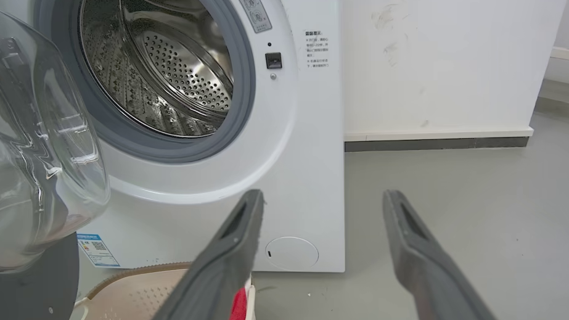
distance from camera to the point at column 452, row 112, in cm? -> approximately 101.9 centimetres
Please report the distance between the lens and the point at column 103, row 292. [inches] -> approximately 22.1 inches
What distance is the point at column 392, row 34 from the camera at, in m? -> approximately 0.938 metres
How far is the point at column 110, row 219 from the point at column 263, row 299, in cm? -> approximately 36.5 centimetres
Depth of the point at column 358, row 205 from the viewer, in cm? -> approximately 89.2 centimetres
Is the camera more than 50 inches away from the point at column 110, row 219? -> no
